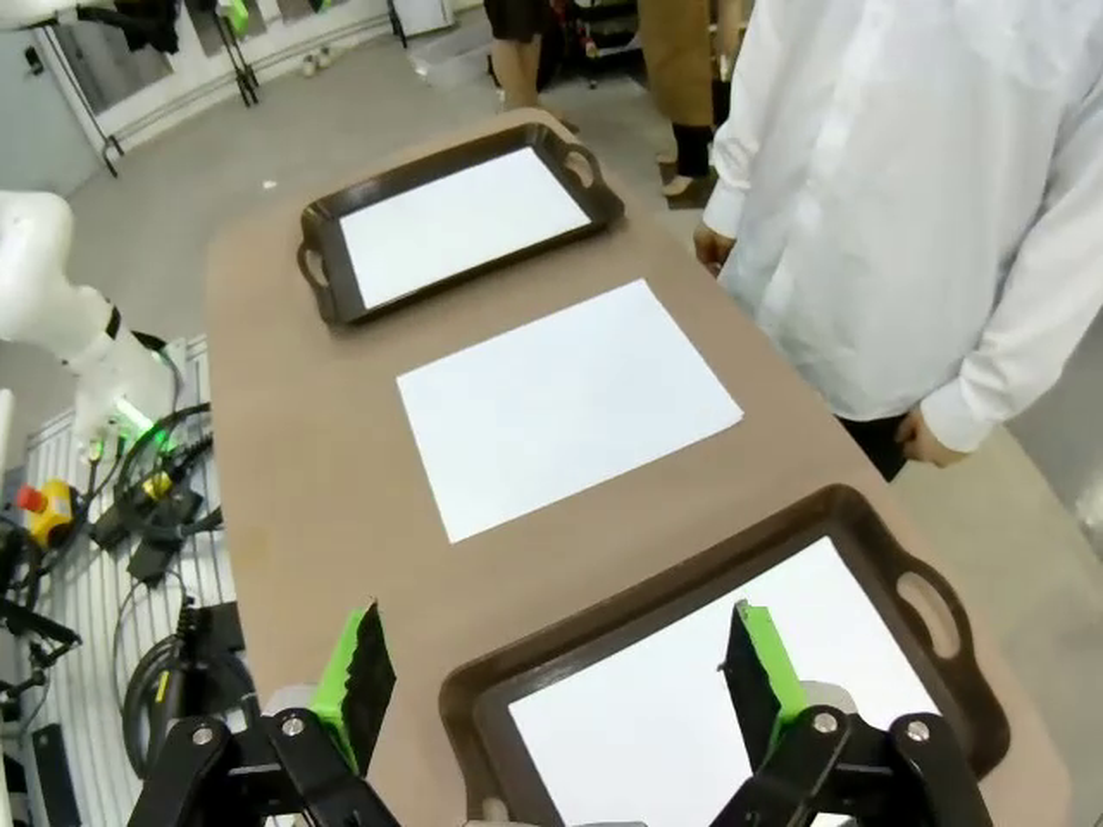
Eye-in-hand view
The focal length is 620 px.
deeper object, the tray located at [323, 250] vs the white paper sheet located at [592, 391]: The tray
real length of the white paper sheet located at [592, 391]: 295 mm
